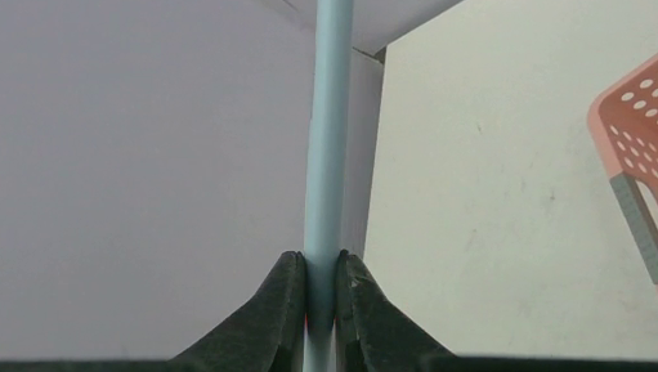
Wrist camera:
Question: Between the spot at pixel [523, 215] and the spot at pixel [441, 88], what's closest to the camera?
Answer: spot at pixel [523, 215]

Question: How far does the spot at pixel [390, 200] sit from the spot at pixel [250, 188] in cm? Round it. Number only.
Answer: 18

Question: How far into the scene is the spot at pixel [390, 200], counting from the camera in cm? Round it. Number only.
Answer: 73

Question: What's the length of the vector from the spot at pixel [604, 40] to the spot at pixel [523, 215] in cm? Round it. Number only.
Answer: 18

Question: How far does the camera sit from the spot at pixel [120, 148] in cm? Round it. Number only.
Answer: 64

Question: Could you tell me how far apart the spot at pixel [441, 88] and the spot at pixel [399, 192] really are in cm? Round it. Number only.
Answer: 14

